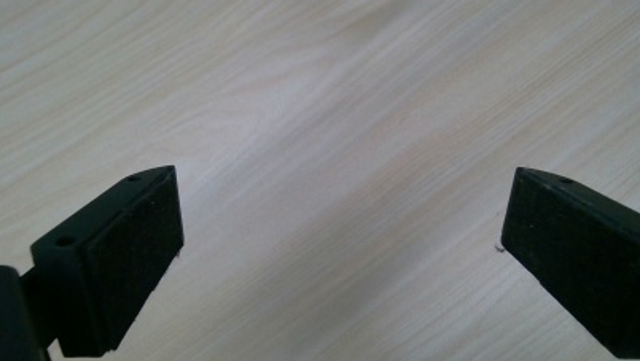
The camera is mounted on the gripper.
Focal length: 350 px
What's the camera's distance to the spot at column 370, row 83? A rough figure will do. Answer in a sentence.
Answer:
The distance from the camera to the spot at column 370, row 83 comes out to 0.21 meters.
depth from camera for the spot at column 392, row 43
A rough figure will do. Answer in a sentence.
Answer:
In this image, the depth of the spot at column 392, row 43 is roughly 0.22 meters.
From the camera's point of view, is the spot at column 558, row 3 more than 0.13 meters away? Return a boolean.
Answer:
true
Camera distance of the spot at column 432, row 77? A rough figure will do. Answer in a sentence.
Answer:
Relative to the camera, the spot at column 432, row 77 sits at a depth of 0.21 meters.
